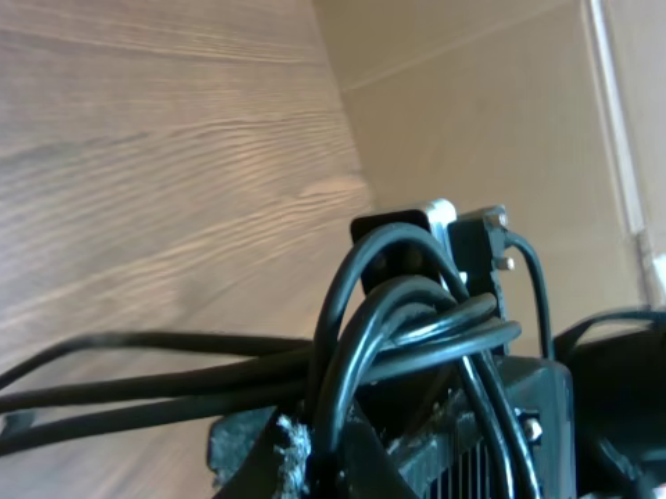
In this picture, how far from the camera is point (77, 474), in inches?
13.9
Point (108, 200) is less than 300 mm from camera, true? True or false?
false
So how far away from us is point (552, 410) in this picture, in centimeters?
14.7
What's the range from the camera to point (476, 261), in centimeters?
18.4
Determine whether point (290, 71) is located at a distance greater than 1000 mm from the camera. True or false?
false
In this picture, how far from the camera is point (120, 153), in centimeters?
44.1
